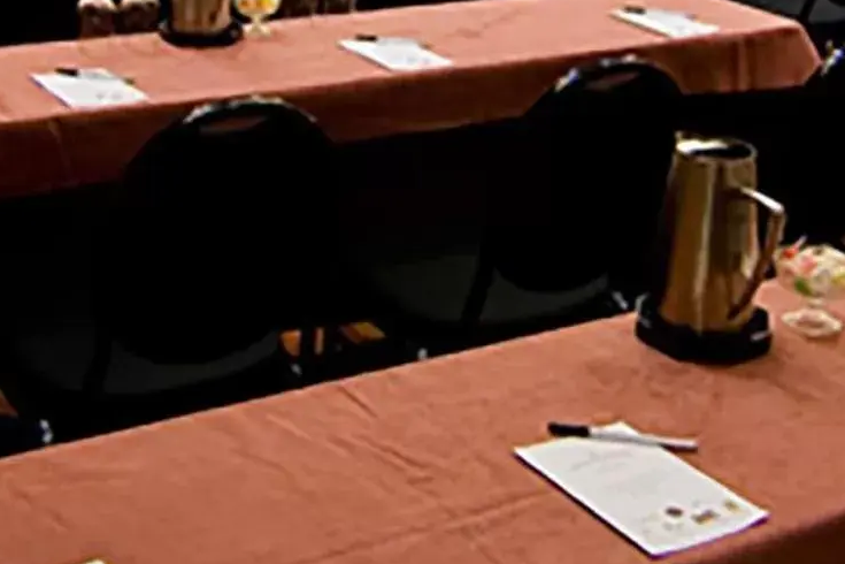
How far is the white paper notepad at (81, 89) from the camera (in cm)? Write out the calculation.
Opposite edges: (41, 89), (139, 89)
Real span ≈ 19.2 cm
Apparent span = 139 - 41 = 98 px
Focal length ≈ 1720 px
Distance = focal length × real span / apparent span = 1720 × 19.2 / 98 = 337.0 cm
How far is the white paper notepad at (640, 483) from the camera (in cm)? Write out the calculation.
Opposite edges: (514, 451), (766, 516)
Real span ≈ 28.0 cm
Apparent span = √((766 - 514)² + (516 - 451)²) = 260 px
Distance = focal length × real span / apparent span = 1720 × 28.0 / 260 = 185.2 cm
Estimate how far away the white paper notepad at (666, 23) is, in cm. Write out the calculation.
Opposite edges: (614, 10), (718, 31)
Real span ≈ 25.3 cm
Apparent span = √((718 - 614)² + (31 - 10)²) = 106 px
Distance = focal length × real span / apparent span = 1720 × 25.3 / 106 = 410.5 cm
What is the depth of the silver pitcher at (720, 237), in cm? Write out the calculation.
Opposite edges: (727, 138), (699, 363)
Real span ≈ 28.7 cm
Apparent span = √((727 - 699)² + (363 - 138)²) = 227 px
Distance = focal length × real span / apparent span = 1720 × 28.7 / 227 = 217.5 cm
